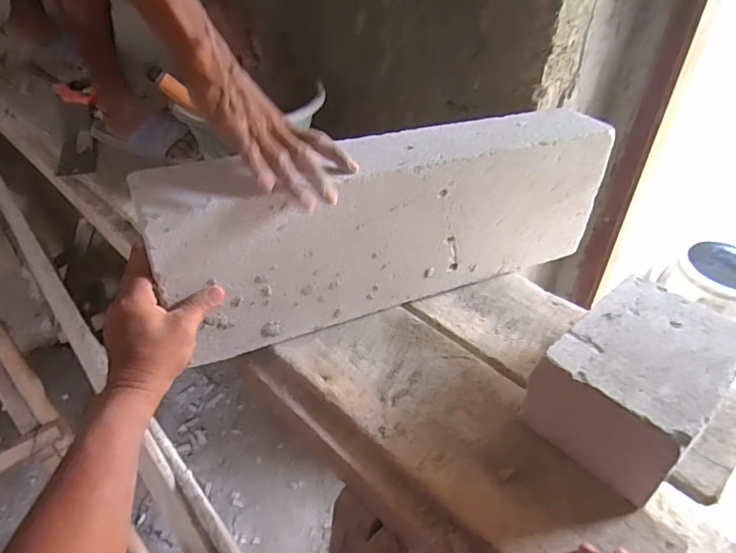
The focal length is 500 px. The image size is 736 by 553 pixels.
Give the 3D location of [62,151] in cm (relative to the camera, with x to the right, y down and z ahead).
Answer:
(-56.6, -23.2, 93.2)

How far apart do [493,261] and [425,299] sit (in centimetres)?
10.9

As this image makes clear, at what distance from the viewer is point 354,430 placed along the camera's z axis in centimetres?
51.4

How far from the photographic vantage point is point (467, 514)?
1.455 feet

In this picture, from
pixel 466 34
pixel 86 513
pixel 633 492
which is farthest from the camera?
pixel 466 34

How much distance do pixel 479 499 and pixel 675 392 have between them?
194mm

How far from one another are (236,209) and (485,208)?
1.009ft

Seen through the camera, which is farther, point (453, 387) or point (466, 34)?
point (466, 34)

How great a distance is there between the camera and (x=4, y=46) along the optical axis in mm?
1298

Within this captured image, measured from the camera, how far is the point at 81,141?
0.966 metres

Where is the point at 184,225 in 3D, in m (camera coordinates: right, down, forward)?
(-0.166, -0.046, 0.455)

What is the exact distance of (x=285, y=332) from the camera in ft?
1.924

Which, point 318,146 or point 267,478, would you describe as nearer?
point 318,146

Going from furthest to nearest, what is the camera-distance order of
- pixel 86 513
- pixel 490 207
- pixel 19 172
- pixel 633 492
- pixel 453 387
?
1. pixel 19 172
2. pixel 490 207
3. pixel 453 387
4. pixel 633 492
5. pixel 86 513

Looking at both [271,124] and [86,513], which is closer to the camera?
[86,513]

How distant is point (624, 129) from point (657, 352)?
0.652 meters

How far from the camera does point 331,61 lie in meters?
1.053

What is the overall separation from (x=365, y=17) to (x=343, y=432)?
0.804 m

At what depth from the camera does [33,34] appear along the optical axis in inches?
47.38

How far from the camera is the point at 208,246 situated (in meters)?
0.479

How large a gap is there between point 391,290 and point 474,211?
140mm

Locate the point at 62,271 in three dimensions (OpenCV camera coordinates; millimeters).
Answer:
(-983, -17, 1622)

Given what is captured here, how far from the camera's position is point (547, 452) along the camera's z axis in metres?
0.494
